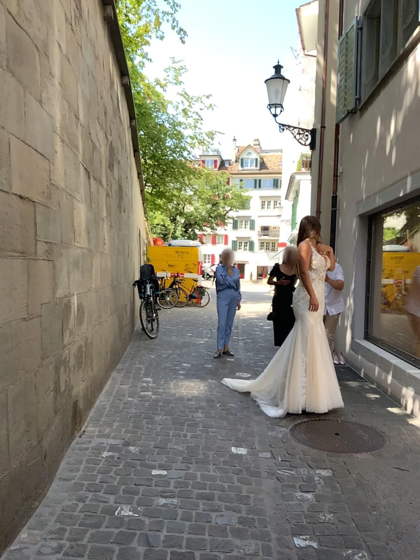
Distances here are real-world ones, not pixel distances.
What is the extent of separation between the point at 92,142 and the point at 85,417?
2.40m

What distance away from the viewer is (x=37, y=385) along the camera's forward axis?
250 cm

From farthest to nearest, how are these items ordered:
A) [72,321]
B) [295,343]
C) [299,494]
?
[295,343], [72,321], [299,494]

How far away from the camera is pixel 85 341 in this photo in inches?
150

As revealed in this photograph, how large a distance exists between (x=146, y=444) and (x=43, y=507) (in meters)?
0.97

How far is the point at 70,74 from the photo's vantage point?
11.0ft

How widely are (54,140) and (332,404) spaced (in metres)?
3.08

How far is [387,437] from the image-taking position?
359 centimetres

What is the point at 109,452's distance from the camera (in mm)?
3105

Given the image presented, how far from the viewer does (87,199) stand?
13.0ft

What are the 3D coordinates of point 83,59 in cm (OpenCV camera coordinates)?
(-107, -184, 394)

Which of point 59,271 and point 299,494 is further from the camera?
point 59,271

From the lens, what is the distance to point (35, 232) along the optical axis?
249cm

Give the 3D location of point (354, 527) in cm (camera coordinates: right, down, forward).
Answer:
(73, 126, 238)

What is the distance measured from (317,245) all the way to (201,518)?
257cm

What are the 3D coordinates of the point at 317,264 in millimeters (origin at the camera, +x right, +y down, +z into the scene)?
(946, -122, 4184)

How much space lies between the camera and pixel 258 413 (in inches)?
165

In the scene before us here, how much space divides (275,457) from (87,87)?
11.1 ft

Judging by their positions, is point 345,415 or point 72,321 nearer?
point 72,321

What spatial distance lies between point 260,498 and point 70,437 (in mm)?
1378

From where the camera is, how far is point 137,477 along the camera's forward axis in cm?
279

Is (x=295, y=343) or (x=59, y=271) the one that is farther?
(x=295, y=343)

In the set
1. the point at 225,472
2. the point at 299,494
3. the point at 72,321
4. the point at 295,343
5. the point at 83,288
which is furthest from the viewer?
the point at 295,343
